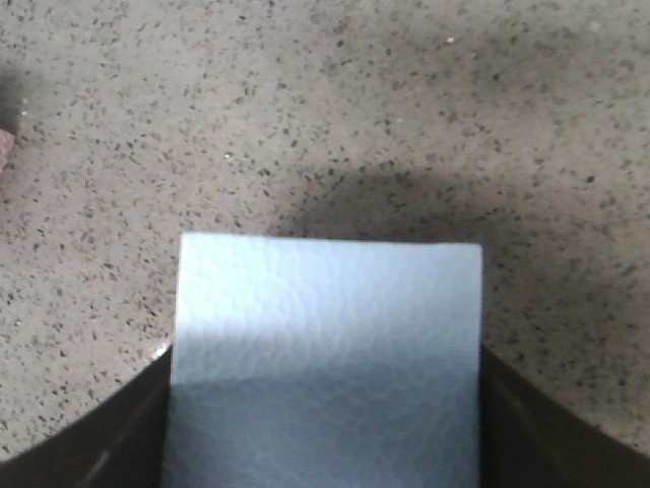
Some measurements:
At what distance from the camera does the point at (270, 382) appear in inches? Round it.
I'd say 4 inches.

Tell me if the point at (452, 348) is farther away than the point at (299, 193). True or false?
false

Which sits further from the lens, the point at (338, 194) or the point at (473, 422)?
The point at (338, 194) is further.

